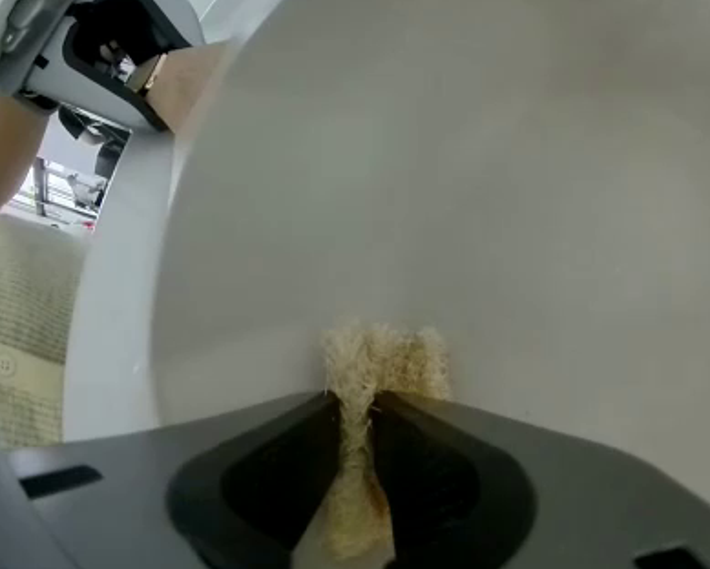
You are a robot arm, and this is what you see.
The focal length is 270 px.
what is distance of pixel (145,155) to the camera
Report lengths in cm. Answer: Pixel (145,155) sits about 13.2 centimetres away.
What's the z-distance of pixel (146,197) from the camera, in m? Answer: Pixel (146,197) sits about 0.123 metres away.
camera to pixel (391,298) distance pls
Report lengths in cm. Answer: 11.9 centimetres.
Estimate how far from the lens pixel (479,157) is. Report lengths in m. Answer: It's 0.105 metres away.
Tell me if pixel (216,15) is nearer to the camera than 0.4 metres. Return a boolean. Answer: True
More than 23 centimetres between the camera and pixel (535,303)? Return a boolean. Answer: False
